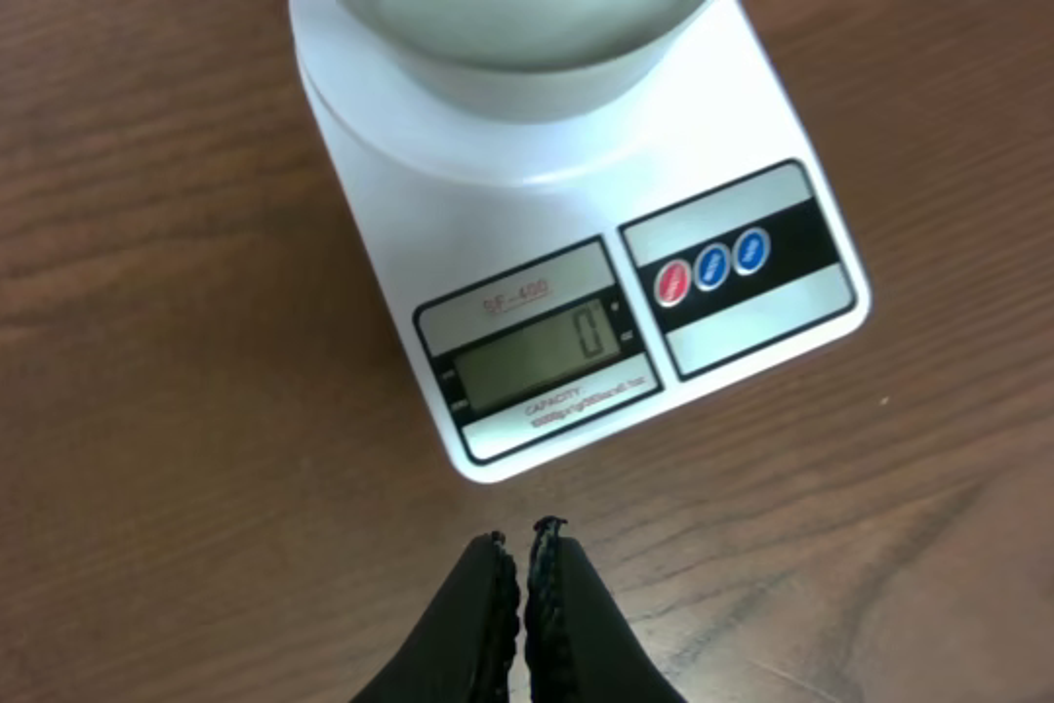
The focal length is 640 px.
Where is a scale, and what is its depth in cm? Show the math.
Pixel: (377, 166)
Edge pixels: (368, 253), (778, 81)
Size in pixels = √((778 − 368)² + (253 − 81)²) = 445 px
Physical size ≈ 15.1 cm
Distance = focal length × physical size / size in pixels = 640 × 15.1 / 445 = 21.7 cm
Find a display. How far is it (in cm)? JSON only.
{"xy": [553, 352], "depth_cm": 20.6}
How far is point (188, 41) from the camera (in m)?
0.241
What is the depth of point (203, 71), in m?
0.239
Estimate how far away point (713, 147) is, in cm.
21.3
